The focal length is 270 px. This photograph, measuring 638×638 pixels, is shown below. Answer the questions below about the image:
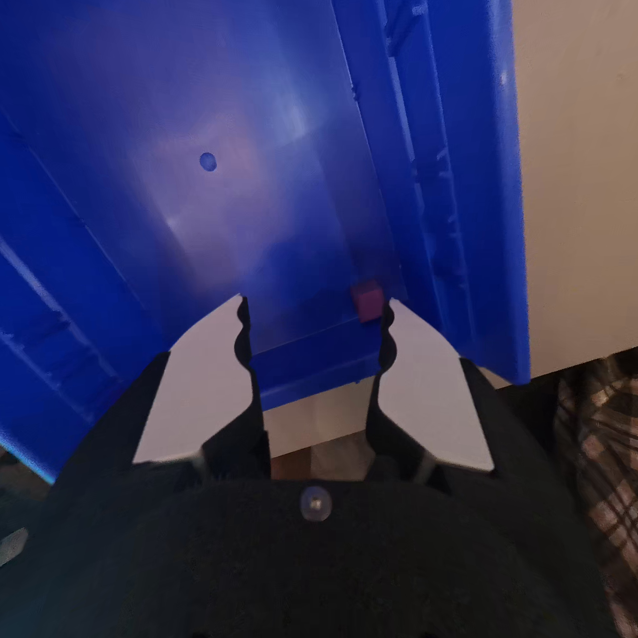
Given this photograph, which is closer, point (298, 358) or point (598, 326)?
point (298, 358)

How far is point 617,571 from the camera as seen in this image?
0.23m

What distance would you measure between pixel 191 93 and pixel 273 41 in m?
0.05

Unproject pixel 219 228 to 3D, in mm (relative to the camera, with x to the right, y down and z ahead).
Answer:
(-65, -59, 175)

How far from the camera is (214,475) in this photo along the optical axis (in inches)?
2.60

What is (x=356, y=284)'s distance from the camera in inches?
7.61

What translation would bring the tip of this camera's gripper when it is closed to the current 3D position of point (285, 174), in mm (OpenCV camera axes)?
(-19, -78, 20)

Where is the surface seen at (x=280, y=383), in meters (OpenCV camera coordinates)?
(-0.025, 0.042, 0.172)

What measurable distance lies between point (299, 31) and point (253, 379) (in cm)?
17.4

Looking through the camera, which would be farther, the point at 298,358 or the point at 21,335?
the point at 298,358

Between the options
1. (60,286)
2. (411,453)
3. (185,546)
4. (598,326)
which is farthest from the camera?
(598,326)

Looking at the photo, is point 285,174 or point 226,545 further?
point 285,174

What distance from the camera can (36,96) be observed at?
14.5 cm

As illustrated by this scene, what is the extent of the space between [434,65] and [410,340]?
8.9 cm

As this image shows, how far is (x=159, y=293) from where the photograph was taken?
192mm

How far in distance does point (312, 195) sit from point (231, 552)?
17.0cm

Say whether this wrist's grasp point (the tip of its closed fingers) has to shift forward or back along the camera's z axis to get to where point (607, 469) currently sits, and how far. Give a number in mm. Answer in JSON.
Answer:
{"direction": "forward", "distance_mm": 129}

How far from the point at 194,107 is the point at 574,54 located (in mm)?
208

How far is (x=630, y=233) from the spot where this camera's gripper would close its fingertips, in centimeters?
22.5

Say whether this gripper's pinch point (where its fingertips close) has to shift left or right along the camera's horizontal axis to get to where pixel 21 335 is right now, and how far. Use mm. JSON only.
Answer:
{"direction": "left", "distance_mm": 140}

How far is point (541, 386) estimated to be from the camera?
306 mm

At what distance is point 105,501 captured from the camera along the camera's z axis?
52 mm

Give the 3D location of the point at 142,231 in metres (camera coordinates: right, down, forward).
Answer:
(-0.115, -0.057, 0.175)

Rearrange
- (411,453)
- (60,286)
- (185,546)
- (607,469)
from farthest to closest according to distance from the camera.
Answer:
(607,469) → (60,286) → (411,453) → (185,546)

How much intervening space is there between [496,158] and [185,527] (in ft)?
0.38

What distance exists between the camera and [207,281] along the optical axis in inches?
7.46

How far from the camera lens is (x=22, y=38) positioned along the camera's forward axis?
135 mm
